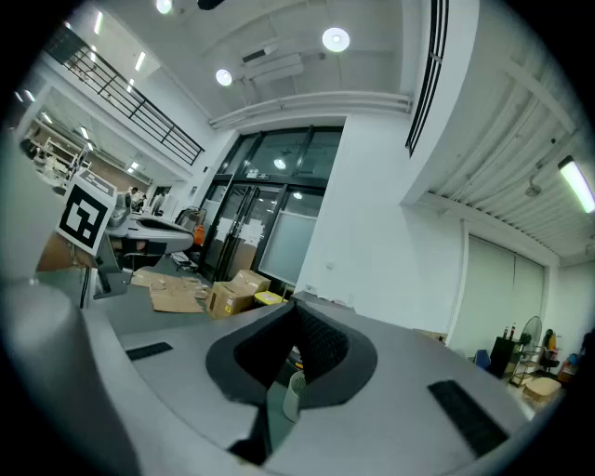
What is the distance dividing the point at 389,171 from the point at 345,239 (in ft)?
4.60

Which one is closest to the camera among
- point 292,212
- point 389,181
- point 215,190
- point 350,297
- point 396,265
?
point 350,297

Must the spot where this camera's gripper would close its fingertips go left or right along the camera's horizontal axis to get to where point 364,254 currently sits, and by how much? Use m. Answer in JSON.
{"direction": "right", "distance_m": 0.917}

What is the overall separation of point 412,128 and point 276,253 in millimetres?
3251

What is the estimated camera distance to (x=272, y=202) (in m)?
2.91

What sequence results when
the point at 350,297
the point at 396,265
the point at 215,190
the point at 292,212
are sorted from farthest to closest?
the point at 215,190, the point at 292,212, the point at 396,265, the point at 350,297

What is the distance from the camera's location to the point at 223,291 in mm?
1626

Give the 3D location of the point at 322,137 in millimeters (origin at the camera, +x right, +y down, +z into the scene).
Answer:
(614, -2473, 3093)

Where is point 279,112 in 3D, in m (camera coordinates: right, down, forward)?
(-0.521, -3.526, 3.241)

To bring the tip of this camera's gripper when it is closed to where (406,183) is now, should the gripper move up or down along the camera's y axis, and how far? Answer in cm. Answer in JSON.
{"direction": "up", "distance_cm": 76.4}

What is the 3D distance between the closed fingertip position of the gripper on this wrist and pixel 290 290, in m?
2.33

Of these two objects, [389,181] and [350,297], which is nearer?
[350,297]

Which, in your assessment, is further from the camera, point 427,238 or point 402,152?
point 402,152

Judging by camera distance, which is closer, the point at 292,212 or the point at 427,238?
the point at 427,238

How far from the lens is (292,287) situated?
2272mm

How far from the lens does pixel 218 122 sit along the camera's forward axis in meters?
3.76

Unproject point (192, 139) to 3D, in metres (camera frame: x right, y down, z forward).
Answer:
(-3.332, -3.046, 3.346)

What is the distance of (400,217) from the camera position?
5.777 feet

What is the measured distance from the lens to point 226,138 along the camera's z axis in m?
3.83

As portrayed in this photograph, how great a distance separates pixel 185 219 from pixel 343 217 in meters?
3.46

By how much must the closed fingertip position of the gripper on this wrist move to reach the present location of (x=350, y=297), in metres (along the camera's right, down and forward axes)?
(0.564, 0.601, 1.245)

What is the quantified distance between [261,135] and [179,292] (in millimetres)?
4545

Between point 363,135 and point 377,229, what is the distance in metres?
1.99

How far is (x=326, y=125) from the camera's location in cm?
309.2

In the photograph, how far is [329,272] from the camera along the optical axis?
1.87m

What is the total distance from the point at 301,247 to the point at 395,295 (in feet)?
5.25

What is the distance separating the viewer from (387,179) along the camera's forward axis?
1957 mm
